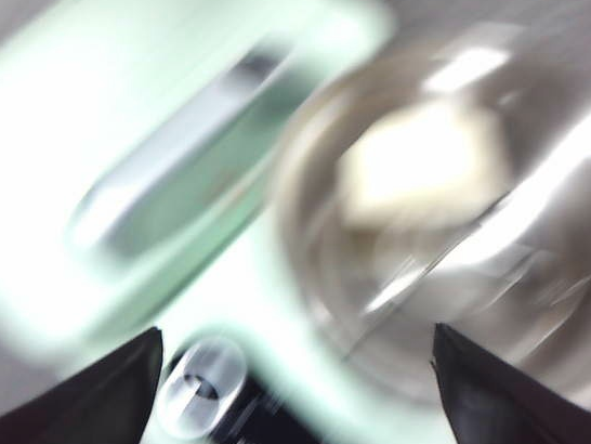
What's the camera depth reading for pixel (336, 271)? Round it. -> 21 centimetres
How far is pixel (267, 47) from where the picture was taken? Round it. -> 22 centimetres
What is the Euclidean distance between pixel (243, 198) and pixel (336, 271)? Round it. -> 7 centimetres
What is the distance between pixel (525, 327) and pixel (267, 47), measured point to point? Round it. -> 16 centimetres
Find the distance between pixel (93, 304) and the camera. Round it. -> 22 centimetres
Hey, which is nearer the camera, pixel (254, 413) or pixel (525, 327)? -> pixel (525, 327)
